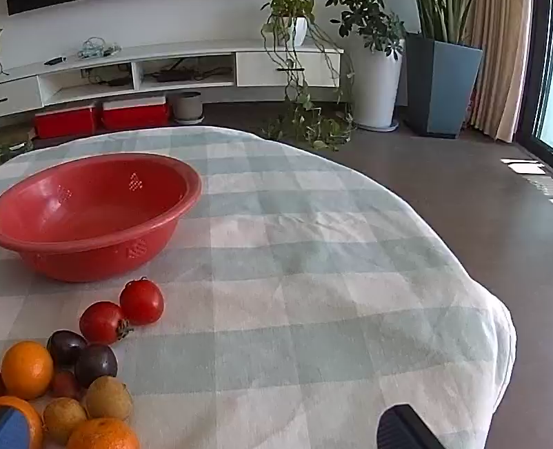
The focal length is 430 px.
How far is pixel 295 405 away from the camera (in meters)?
0.24

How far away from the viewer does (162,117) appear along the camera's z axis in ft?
7.15

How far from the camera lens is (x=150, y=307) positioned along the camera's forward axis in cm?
28.6

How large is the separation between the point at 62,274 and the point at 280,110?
2.24 m

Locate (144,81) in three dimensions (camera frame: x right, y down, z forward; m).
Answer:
(-0.666, -0.777, 2.088)

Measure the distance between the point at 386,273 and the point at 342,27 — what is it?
215.6 centimetres

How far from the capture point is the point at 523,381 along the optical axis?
0.92 m

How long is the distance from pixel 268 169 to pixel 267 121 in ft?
5.86

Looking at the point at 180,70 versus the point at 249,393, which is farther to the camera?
the point at 180,70

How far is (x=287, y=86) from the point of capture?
6.916ft

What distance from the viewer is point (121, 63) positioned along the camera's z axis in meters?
2.10

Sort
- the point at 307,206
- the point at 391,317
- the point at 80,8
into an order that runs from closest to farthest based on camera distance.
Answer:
the point at 391,317
the point at 307,206
the point at 80,8

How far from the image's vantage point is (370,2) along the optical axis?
81.63 inches

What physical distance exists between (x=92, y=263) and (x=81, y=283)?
0.140ft

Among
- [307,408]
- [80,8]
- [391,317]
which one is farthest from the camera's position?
[80,8]

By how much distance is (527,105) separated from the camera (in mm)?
2512

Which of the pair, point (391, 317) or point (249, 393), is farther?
point (391, 317)

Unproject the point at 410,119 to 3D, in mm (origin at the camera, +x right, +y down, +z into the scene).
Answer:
(834, -655, 2473)

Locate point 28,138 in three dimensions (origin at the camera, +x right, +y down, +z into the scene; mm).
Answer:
(-1300, -512, 1973)

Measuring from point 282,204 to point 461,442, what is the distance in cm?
30.6

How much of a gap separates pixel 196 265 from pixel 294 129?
1831 millimetres

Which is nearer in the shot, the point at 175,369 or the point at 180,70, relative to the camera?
the point at 175,369

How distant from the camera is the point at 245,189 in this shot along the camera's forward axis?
488mm
